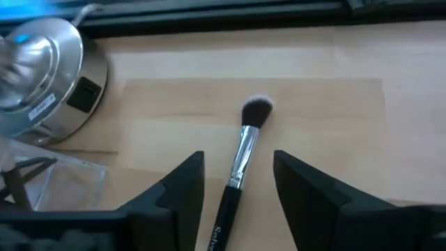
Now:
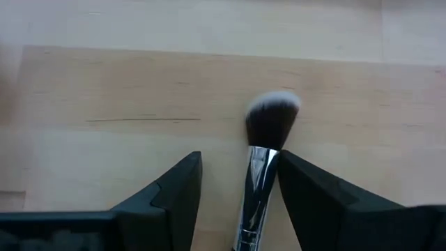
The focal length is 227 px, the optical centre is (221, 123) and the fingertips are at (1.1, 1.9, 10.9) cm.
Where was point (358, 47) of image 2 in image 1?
[318, 69]
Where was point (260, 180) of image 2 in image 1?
[245, 143]
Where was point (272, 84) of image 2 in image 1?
[258, 92]
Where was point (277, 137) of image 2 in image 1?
[258, 121]
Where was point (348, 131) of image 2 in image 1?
[311, 121]
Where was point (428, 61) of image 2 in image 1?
[369, 76]
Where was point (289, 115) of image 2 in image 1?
[266, 108]
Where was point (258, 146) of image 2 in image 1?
[246, 125]
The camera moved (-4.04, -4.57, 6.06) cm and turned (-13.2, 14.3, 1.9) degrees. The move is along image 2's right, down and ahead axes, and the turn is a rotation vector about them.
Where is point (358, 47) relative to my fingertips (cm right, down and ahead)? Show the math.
Same point in image 1: (318, 69)
Lens distortion: small
Without the rotation = (318, 69) rotated by (13.2, -14.3, -1.9) degrees = (259, 13)
Disparity in x = 259 - 358 = -99 px
Pixels from centre = 259 - 221 = 38 px
Depth = (focal length · move right - pixels from centre · move ahead) / disparity = (227 · (-4.04) - 38 · 6.06) / (-99) = (-917.08 - 230.28) / (-99) = -1147.36 / (-99) = 11.6 cm
Right of the camera = (x - centre x) · depth / focal length = (358 - 221) · 11.6 / 227 = 7.0 cm
Down from the camera = (y - centre y) · depth / focal length = (47 - 123) · 11.6 / 227 = -3.9 cm
Offset = (right, down, depth) - fingertips = (7.0, -3.9, 11.6) - (1.1, 1.9, 10.9) = (5.9, -5.8, 0.7) cm
Would the fingertips close on that exact spot? no
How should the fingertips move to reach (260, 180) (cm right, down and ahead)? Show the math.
Same point in image 1: (245, 143)
Lens distortion: small
Without the rotation = (245, 143) rotated by (13.2, -14.3, -1.9) degrees = (188, 90)
Disparity in y = 90 - 180 = -90 px
Pixels from centre = 90 - 123 = -33 px
Depth = (focal length · move down - pixels from centre · move ahead) / disparity = (227 · (-4.57) - (-33) · 6.06) / (-90) = (-1037.39 - (-199.98)) / (-90) = -837.41 / (-90) = 9.3 cm
Right of the camera = (x - centre x) · depth / focal length = (260 - 221) · 9.3 / 227 = 1.6 cm
Down from the camera = (y - centre y) · depth / focal length = (180 - 123) · 9.3 / 227 = 2.3 cm
Offset = (right, down, depth) - fingertips = (1.6, 2.3, 9.3) - (1.1, 1.9, 10.9) = (0.5, 0.4, -1.6) cm
Would the fingertips close on that exact spot? yes
